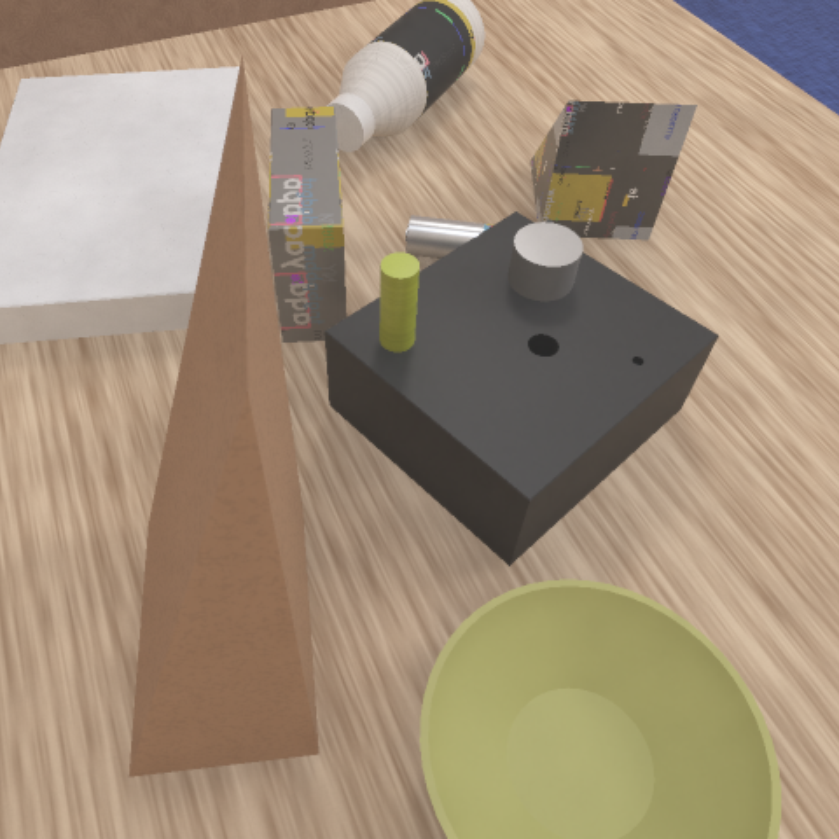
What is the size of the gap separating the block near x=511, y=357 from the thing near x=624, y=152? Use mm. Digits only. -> 50
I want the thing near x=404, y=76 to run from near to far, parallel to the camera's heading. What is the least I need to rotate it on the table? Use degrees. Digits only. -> 24
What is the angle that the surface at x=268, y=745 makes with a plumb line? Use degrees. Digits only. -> 0
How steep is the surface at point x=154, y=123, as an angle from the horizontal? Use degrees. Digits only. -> 0
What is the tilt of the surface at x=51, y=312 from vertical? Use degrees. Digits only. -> 2
